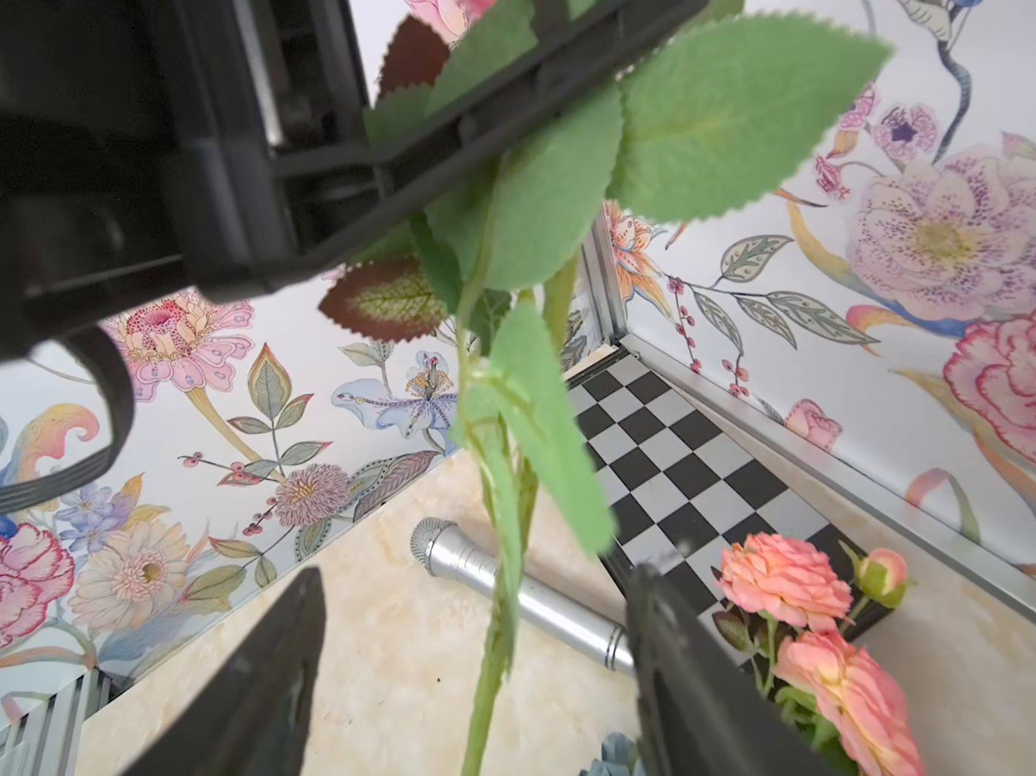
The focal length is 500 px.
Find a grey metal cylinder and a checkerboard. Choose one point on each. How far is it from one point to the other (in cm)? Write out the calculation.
Grey metal cylinder: at (450, 556), depth ≈ 46.9 cm
Checkerboard: at (688, 488), depth ≈ 44.7 cm
Gap across the image ≈ 22.5 cm
Depth gap = 46.9 - 44.7 = 2.2 cm
Straight-line distance = √(gap across the image² + depth gap²) = √(22.5² + 2.2²) = 22.6 cm
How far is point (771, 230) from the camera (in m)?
0.419
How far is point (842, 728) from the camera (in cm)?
26.6
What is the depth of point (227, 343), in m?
0.506
